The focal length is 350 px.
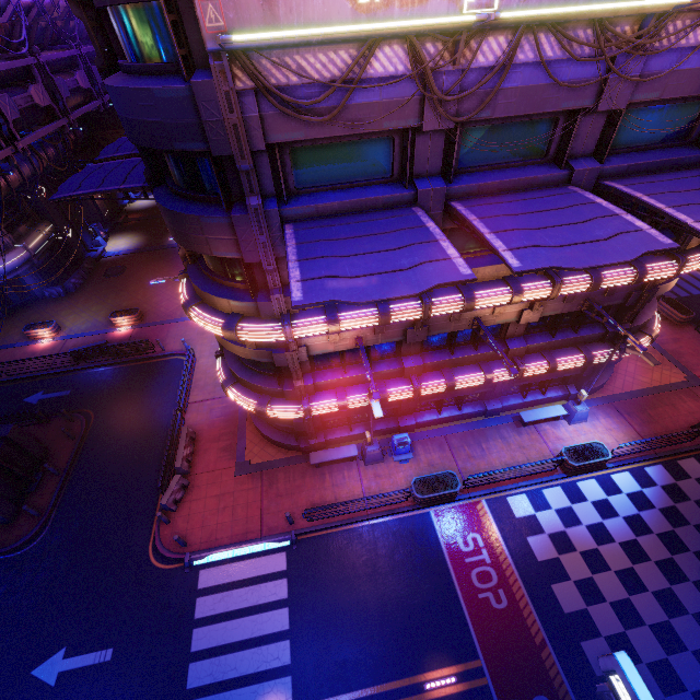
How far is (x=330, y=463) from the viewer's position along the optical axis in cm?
1847

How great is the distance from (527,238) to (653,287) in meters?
10.9

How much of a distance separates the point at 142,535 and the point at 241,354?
408 inches

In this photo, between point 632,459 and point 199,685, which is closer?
point 199,685

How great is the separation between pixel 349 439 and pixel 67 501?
48.7 feet

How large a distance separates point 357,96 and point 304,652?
60.2ft

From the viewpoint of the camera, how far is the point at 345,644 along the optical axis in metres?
13.3

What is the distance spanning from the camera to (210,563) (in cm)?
1556

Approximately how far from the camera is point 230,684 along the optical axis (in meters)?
12.7

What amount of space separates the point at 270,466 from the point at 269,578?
16.7ft

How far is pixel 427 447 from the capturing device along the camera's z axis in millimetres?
18781

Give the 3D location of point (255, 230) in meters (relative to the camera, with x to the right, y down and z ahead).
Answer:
(-2.73, -3.45, 10.09)

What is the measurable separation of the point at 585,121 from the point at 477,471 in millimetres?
14846

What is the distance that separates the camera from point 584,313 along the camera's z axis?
16000mm

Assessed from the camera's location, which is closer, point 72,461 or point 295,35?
point 295,35

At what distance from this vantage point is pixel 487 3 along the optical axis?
7.02 m

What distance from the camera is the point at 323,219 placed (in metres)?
10.2

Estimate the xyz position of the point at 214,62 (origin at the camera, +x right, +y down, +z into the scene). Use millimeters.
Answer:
(-2884, -6130, 7473)

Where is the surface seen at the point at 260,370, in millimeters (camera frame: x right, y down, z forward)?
(-3999, 908, 15703)

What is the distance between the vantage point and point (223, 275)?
12.6m

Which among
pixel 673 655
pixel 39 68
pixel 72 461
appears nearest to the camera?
pixel 673 655

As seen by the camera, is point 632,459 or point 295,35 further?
point 632,459

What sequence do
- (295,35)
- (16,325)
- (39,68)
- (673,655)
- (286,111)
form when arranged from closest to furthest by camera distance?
(295,35), (286,111), (673,655), (39,68), (16,325)
